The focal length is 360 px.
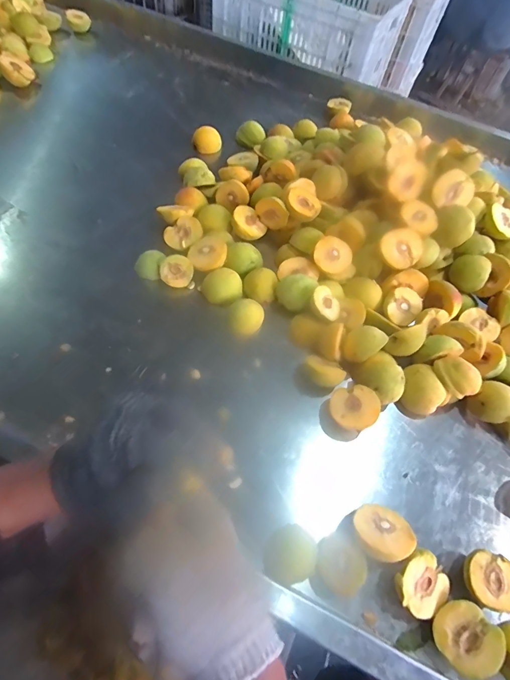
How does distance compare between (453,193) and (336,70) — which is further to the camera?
(336,70)

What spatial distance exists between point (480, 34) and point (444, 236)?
6.429 ft

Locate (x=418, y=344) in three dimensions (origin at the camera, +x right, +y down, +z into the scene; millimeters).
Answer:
(224, 7, 499)

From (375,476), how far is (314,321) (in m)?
0.220

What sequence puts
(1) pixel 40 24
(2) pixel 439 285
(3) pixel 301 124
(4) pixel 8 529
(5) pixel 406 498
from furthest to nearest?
(1) pixel 40 24, (3) pixel 301 124, (2) pixel 439 285, (5) pixel 406 498, (4) pixel 8 529

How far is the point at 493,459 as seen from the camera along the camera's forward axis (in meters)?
0.481

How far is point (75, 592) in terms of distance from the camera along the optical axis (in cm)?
59.7

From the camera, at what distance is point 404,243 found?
21.99 inches

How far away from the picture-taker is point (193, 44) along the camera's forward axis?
3.316 feet

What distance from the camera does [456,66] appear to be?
1.960 meters

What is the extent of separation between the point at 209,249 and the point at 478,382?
426 millimetres

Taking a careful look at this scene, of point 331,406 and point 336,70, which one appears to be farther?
point 336,70

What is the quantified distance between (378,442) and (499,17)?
225.3 cm

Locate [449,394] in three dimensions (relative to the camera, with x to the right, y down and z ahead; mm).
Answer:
(261, 73, 490)

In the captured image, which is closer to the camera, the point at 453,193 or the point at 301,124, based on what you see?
the point at 453,193

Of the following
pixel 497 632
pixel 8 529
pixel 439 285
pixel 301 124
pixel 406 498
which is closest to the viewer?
pixel 8 529

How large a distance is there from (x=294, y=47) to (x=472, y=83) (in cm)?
157.9

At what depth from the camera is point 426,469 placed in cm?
46.0

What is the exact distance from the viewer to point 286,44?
3.437 ft

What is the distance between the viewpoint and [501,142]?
898 millimetres

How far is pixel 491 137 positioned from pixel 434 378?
78.4cm

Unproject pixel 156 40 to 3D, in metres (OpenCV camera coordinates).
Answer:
(-0.272, -0.830, 1.008)

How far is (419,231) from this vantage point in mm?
580
